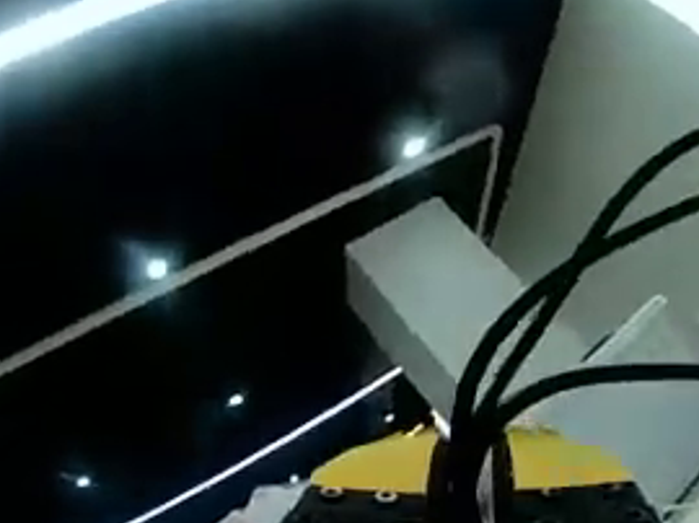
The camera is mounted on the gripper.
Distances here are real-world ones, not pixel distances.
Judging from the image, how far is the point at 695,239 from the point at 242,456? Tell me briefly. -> approx 4.36 meters
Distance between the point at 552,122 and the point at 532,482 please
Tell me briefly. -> 3.80 meters
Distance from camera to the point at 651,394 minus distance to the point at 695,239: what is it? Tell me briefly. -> Close to -2.10 meters.
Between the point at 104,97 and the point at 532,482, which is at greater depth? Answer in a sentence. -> That would be the point at 104,97.
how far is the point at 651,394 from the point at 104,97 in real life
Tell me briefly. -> About 2.29 meters apart.
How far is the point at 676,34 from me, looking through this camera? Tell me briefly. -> Roughly 2.25 meters.
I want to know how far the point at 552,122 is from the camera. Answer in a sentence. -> The point at 552,122 sits about 3.49 meters away.
